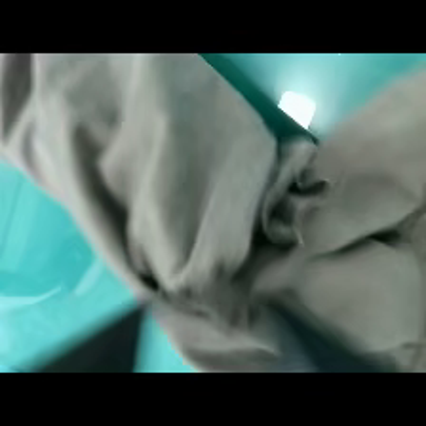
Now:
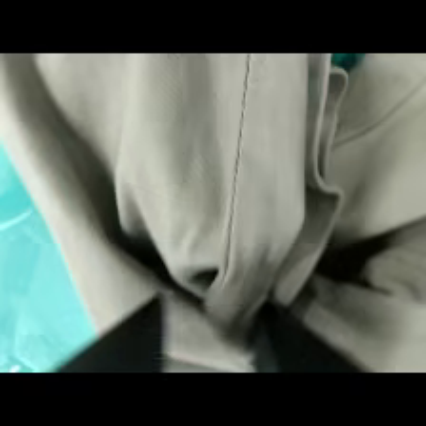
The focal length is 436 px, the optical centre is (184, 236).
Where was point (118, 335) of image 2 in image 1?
on the gripper
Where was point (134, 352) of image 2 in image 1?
on the gripper
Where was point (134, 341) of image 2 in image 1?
on the gripper
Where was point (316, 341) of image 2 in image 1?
on the gripper
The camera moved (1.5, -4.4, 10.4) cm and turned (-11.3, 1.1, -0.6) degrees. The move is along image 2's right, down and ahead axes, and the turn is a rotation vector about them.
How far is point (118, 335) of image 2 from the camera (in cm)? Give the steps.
In image 1: it moves with the camera, so can't triangulate
Depth ~ 12.6 cm
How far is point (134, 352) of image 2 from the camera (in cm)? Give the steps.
In image 1: it moves with the camera, so can't triangulate
Depth ~ 11.7 cm
